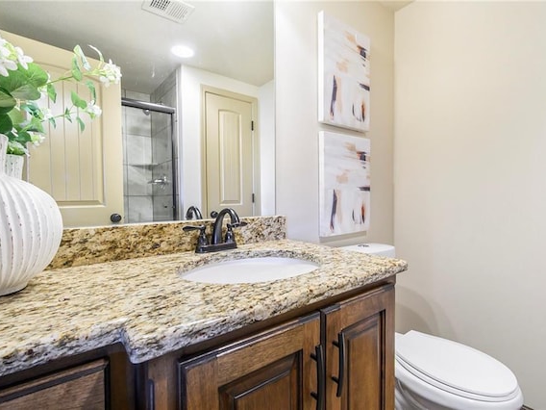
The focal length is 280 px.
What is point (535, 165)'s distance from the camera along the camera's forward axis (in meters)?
1.26

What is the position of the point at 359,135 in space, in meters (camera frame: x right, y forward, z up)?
(0.50, 1.58, 0.40)

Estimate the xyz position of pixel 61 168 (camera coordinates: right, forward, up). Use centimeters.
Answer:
(-61, 82, 10)

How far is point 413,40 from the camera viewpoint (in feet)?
5.51

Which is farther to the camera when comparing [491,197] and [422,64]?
[422,64]

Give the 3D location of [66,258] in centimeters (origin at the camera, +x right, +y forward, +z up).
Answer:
(-57, 79, -15)

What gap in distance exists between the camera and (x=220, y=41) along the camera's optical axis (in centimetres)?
116

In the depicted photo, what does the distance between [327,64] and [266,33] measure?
1.08ft

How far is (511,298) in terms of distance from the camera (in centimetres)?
133

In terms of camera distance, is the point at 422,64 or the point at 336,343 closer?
the point at 336,343

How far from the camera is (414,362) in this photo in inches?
42.2

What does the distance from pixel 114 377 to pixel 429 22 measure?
2120 mm

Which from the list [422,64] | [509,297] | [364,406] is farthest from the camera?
[422,64]

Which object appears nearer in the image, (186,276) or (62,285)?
(62,285)

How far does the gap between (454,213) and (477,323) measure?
591 mm

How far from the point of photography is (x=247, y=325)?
1.68ft

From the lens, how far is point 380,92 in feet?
5.58

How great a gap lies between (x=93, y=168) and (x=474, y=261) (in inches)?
70.0

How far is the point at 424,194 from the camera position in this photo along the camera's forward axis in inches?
64.8

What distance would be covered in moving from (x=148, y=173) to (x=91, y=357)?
2.13 feet

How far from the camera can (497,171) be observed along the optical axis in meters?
1.37

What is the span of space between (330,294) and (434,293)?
1.32 metres

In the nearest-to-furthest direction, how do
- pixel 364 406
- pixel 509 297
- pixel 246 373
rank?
pixel 246 373
pixel 364 406
pixel 509 297
